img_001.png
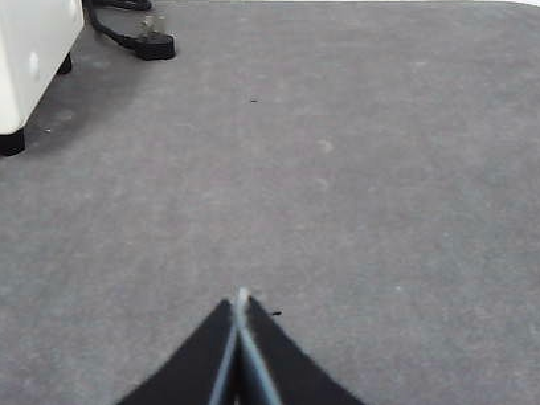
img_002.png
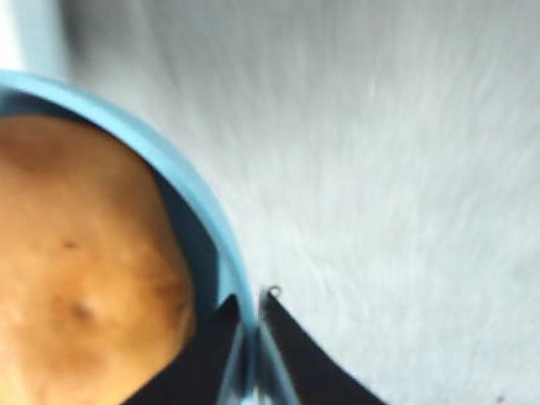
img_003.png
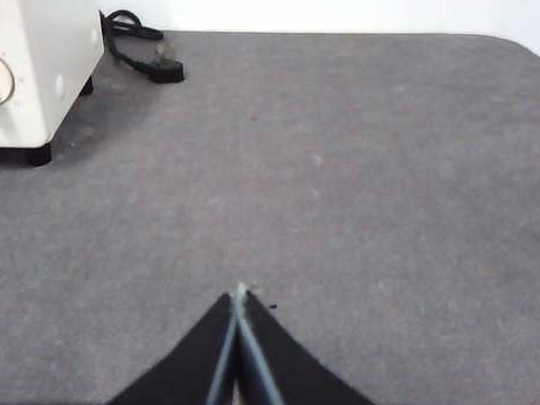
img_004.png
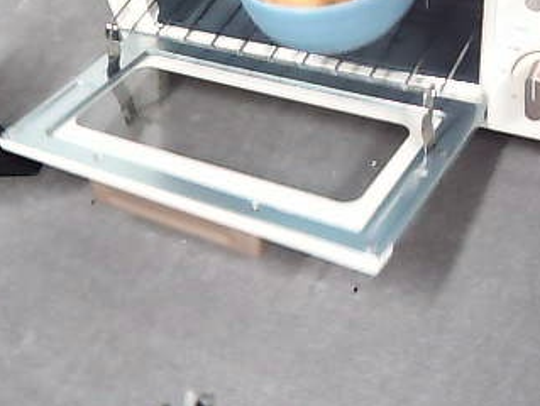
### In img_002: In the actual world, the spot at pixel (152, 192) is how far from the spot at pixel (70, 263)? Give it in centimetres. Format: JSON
{"result_cm": 2.6}

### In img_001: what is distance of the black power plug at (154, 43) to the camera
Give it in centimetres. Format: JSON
{"result_cm": 55.0}

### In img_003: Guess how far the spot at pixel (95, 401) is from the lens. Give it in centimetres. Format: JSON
{"result_cm": 23.6}

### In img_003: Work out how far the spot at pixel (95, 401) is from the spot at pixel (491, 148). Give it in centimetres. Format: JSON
{"result_cm": 38.3}

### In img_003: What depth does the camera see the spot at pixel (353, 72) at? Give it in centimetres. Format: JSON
{"result_cm": 61.2}

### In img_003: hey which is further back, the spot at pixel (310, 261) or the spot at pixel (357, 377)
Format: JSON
{"result": "spot at pixel (310, 261)"}

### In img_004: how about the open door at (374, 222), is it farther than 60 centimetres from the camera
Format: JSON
{"result": false}

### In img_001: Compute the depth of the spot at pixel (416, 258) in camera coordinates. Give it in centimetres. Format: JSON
{"result_cm": 33.3}

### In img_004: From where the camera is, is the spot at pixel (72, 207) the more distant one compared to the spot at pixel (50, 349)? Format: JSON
{"result": true}

